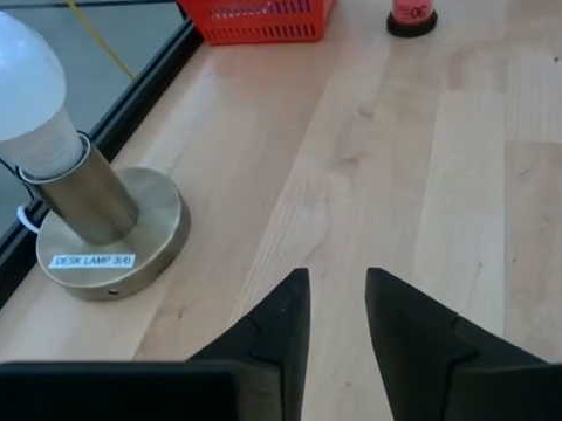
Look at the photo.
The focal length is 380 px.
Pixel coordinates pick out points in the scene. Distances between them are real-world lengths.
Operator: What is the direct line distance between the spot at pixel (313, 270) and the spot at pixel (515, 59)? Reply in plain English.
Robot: Around 240 millimetres.
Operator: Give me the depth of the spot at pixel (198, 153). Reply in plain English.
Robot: Maybe 312 millimetres.
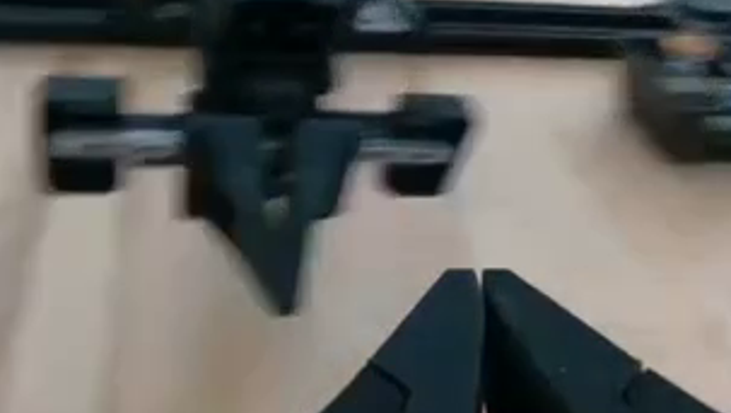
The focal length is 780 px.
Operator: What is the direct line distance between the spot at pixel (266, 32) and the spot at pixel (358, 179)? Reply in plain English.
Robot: Around 189 millimetres.
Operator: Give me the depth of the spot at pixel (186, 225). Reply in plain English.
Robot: Maybe 441 millimetres.
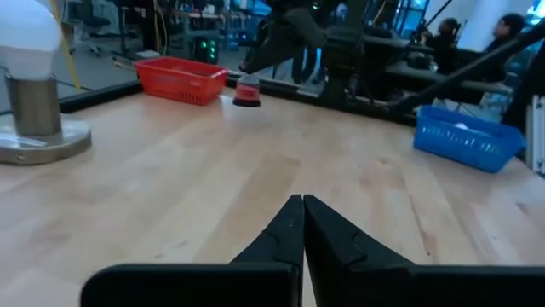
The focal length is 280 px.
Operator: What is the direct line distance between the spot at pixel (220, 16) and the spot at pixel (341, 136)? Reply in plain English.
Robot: Around 4497 millimetres.
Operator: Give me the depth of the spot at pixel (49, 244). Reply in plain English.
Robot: Maybe 202 millimetres.
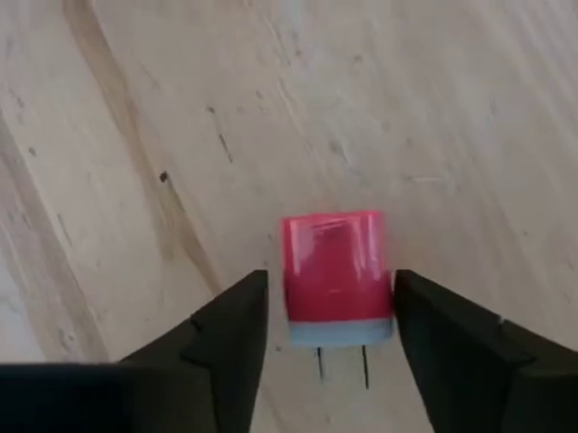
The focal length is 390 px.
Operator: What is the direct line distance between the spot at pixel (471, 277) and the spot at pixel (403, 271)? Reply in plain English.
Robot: Around 34 millimetres.
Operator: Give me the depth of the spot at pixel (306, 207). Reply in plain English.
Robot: Maybe 129 millimetres.
